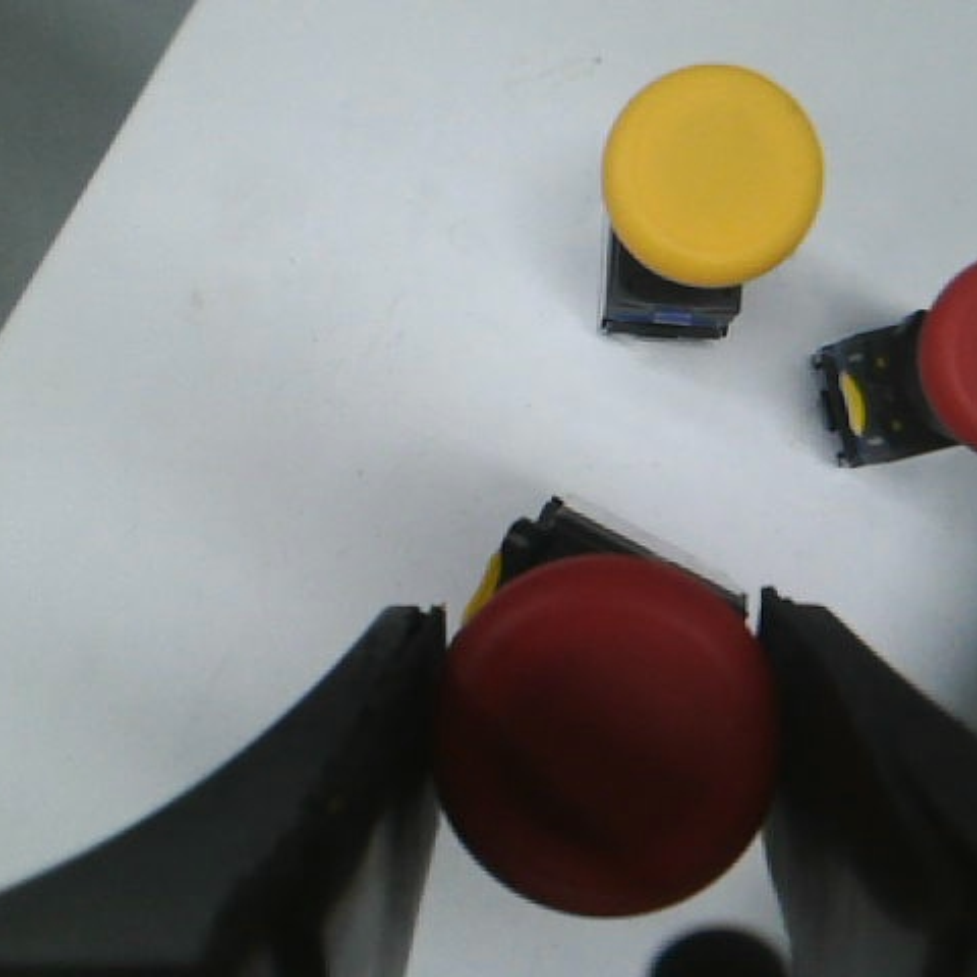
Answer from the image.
Prompt: Do you know how wide the yellow button near (711, 178) is, in centimetres? Leave out the unit.
Response: 3.7

Prompt: Along the viewing direction, how far away is the yellow button near (711, 178), in centimetres? Leave out the unit.
Response: 17.0

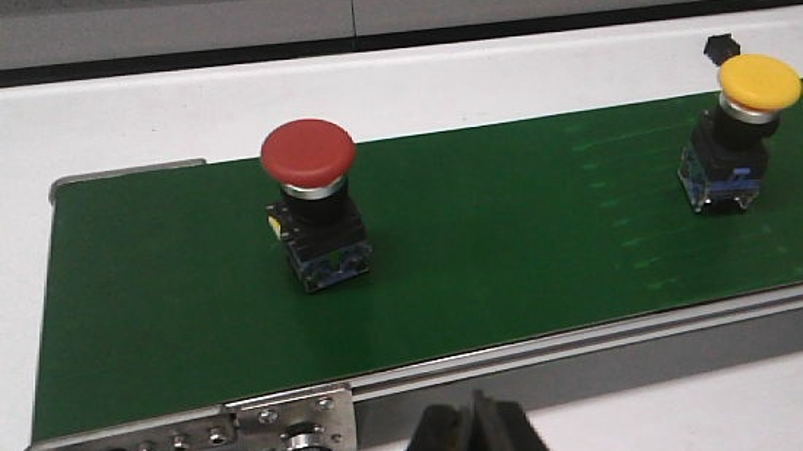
Prompt: Do you know how wide the red button near (307, 152) is, in centimetres? Leave out the unit.
Response: 3.6

Prompt: Along the viewing direction, how far away is the red button near (307, 152), in centimetres? Leave out the unit.
Response: 28.8

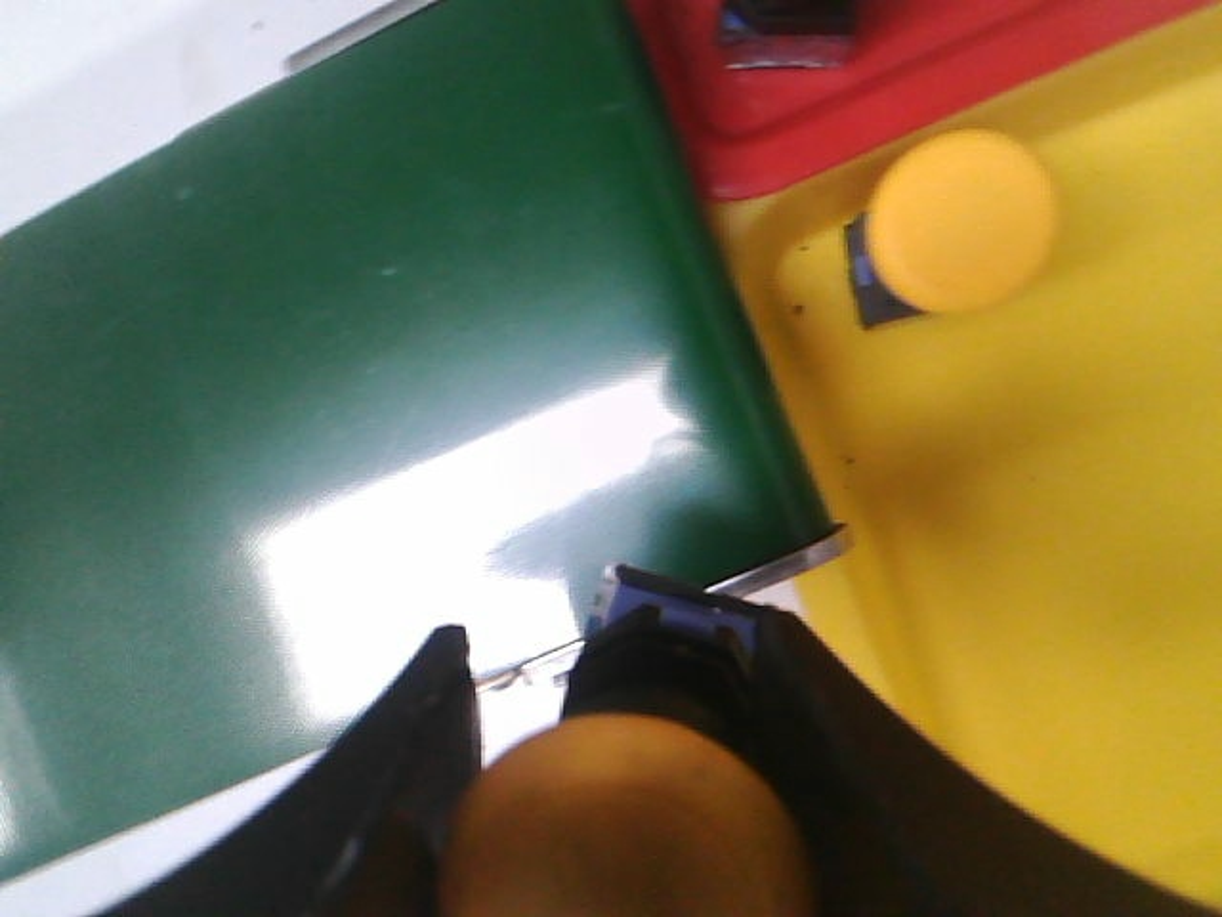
Prompt: Along the viewing direction, how far away is the yellow tray near (1016, 457), in centimetres? Leave out the unit.
Response: 26.1

